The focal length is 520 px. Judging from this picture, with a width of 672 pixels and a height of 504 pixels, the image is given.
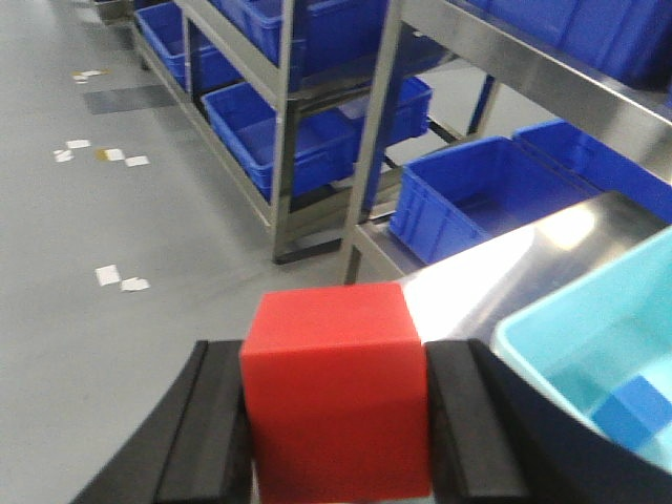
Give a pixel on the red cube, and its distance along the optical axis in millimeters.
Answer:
(336, 389), 94 millimeters

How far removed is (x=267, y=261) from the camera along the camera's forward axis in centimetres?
147.3

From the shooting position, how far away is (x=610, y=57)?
2.065 ft

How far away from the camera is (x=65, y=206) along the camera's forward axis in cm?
149.9

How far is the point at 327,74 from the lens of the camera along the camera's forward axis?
1.20m

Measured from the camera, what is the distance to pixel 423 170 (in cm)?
105.9

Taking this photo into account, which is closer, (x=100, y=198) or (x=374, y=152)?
(x=374, y=152)

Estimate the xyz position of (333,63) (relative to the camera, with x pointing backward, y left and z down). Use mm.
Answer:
(-1214, 10, -397)

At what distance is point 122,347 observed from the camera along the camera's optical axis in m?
1.19

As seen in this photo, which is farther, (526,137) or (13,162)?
(13,162)

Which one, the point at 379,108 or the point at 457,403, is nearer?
the point at 457,403

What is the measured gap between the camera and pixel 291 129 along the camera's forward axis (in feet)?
3.93

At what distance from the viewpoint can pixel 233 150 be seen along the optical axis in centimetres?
150.0

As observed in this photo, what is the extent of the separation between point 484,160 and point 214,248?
77.4 cm

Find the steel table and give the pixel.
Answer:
[495, 268]

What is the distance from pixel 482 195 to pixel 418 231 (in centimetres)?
27.2

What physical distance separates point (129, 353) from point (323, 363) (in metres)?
1.21

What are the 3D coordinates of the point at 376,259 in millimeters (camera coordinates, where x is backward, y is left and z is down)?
(-1068, -80, 54)

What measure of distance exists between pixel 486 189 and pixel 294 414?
3.906 ft
